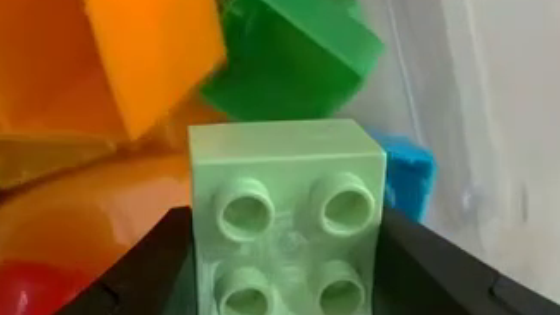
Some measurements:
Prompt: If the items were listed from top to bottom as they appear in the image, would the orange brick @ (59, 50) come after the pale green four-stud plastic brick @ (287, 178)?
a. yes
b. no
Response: b

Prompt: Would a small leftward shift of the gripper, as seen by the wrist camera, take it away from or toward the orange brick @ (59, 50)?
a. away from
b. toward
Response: b

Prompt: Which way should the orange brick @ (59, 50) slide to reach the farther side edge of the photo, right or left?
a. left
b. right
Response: b

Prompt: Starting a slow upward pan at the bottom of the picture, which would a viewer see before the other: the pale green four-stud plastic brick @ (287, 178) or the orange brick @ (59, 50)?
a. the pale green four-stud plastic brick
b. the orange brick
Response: a

